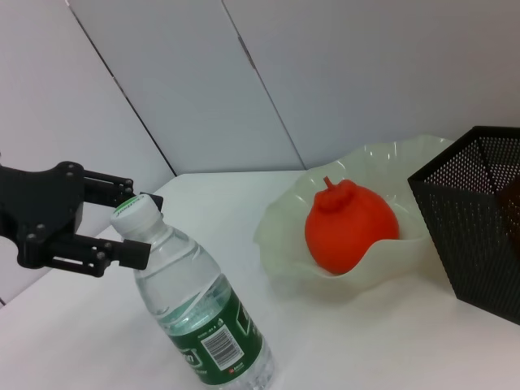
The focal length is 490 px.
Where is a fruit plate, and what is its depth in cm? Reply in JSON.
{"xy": [379, 166], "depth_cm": 54.6}
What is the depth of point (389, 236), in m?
0.452
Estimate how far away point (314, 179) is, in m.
0.558
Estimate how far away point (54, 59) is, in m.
0.897
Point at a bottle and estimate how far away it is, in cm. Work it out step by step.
Position in the image: (184, 290)
Endpoints: (157, 320), (225, 276)
Size in the image = sqrt((225 - 157)^2 + (320 - 276)^2) = 81 px
Physical size: about 5.7 cm
Depth = focal length * physical size / size in the image = 490 * 5.7 / 81 = 34.5 cm
